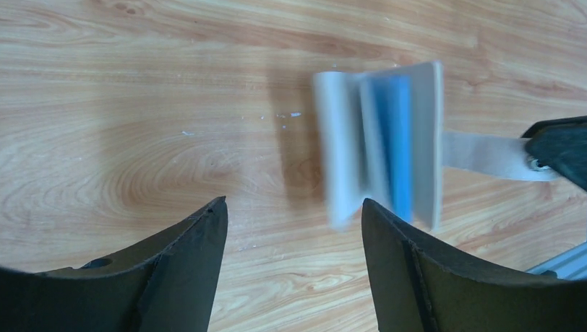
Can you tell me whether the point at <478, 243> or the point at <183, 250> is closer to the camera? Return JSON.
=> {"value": "point at <183, 250>"}
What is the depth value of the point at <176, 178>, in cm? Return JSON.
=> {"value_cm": 19.4}
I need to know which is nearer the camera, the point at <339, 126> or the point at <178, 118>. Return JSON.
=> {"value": "point at <178, 118>"}
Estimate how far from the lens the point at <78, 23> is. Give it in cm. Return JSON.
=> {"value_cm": 16.5}
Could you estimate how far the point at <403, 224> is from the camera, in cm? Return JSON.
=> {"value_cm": 11.2}
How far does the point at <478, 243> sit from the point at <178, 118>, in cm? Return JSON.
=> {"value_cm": 35.9}
